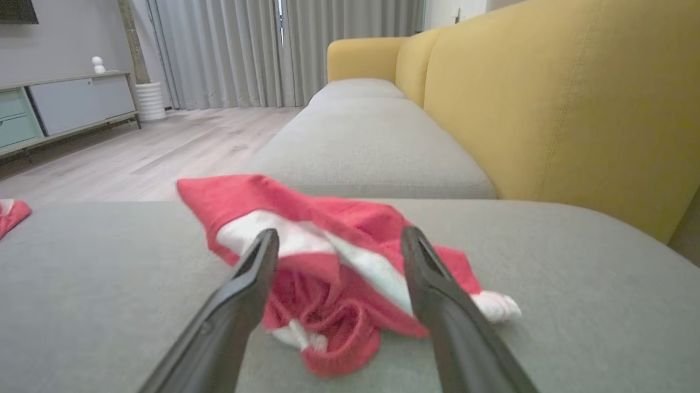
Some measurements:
[request] When you look at this photo, can you tell me which of the two, point (x=59, y=119) or the yellow sofa backrest at (x=586, y=90), is positioned farther away from the camera that took it?
[reply] point (x=59, y=119)
[request] Depth check: which is nearer the camera, point (x=304, y=23) or point (x=548, y=28)?
[reply] point (x=548, y=28)
[request] Which is further into the scene, point (x=166, y=144) or point (x=607, y=360)?
[reply] point (x=166, y=144)
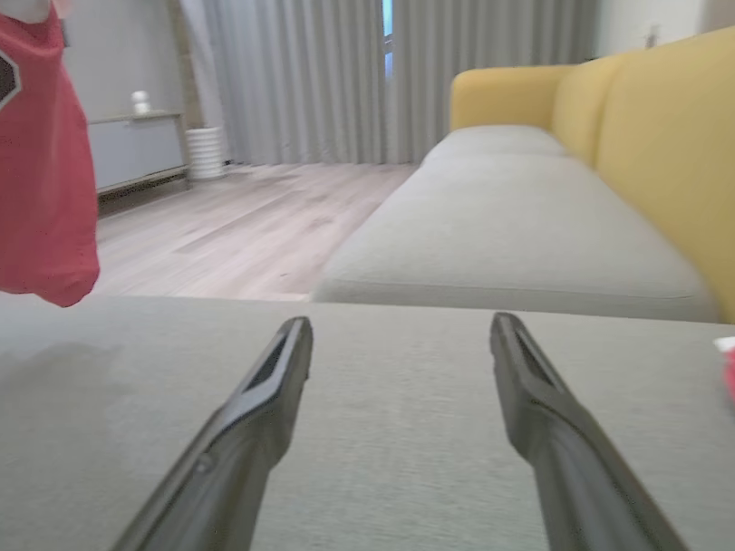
[request] When you look at this photo, can you tell me which of the two, point (x=640, y=271) or point (x=646, y=196), is positioned farther away from the camera that took it?
[reply] point (x=646, y=196)
[request] Depth check: which is nearer the camera, point (x=64, y=377) or point (x=504, y=36)?
[reply] point (x=64, y=377)
[request] Which is further into the scene, point (x=565, y=120) or point (x=722, y=215)?
[reply] point (x=565, y=120)
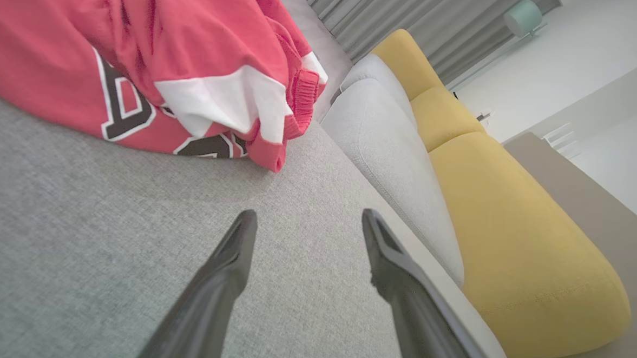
[request] When you look at this photo, can you tell me which of the two, point (x=587, y=94) or the garment at (x=124, y=60), is positioned farther away from the camera that took it?
[reply] point (x=587, y=94)
[request] Depth check: which is nearer the camera, point (x=245, y=108) or point (x=54, y=244)?
[reply] point (x=54, y=244)
[request] Which is further into the scene, point (x=439, y=105) or point (x=323, y=216)?
[reply] point (x=439, y=105)
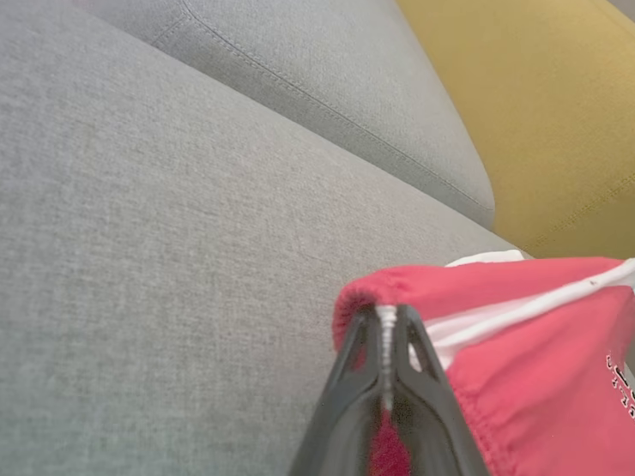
[request] When you look at this photo, can you tell me which of the two, the shorts at (x=546, y=403) or point (x=398, y=204), is positioned farther away from the camera that took it?
[reply] point (x=398, y=204)
[request] Depth check: which is nearer the camera, point (x=593, y=322) or point (x=229, y=123)?
[reply] point (x=593, y=322)
[request] Which is further into the scene, point (x=66, y=405) or point (x=130, y=174)?
[reply] point (x=130, y=174)
